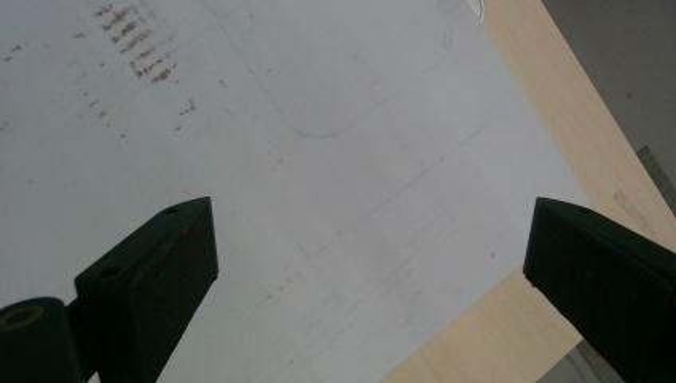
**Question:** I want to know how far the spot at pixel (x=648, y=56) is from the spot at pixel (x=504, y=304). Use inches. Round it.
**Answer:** Looks like 52 in.

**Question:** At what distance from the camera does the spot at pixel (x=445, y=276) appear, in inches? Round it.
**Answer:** Somewhere near 12 in.

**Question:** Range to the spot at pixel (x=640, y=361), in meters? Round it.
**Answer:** Close to 0.07 m.

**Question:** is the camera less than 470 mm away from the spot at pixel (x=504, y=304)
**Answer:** Yes.

